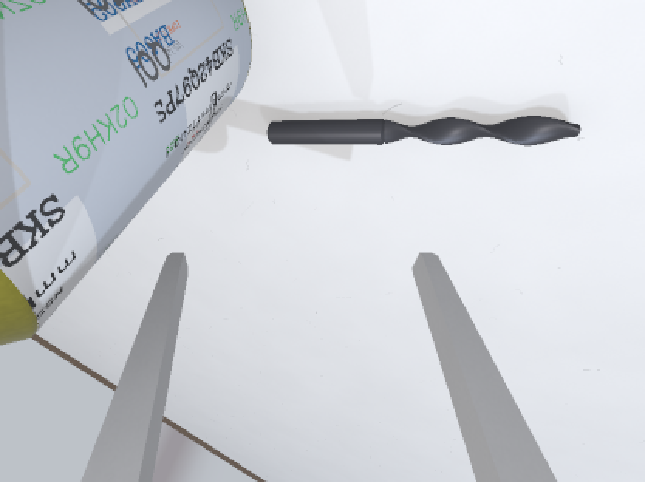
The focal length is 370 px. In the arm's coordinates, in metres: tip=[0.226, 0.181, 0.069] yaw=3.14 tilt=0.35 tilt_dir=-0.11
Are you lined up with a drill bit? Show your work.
Drill bit: pixel (426, 130)
Spot straight below the gripper: (339, 155)
Gap right in the image: about 0.028 m
Gap up in the image: about 0.023 m
Image right, in the arm's axes = (cos(yaw), sin(yaw)) = (cos(3.14), sin(3.14)) = (-1.000, 0.002)
Image up, in the arm's axes = (-sin(yaw), cos(yaw)) = (-0.002, -1.000)
Move = gap right * image right + gap up * image up = 0.028 * (-1.000, 0.002) + 0.023 * (-0.002, -1.000) = (-0.028, -0.023) m
Goal = tip + move = (0.226, 0.181) + (-0.028, -0.023) = (0.198, 0.158) m
Distance to move = sqrt((-0.028)^2 + (-0.023)^2) = 0.036 m
Lined up (within 0.02 m)? 0.036 >= 0.02, so no
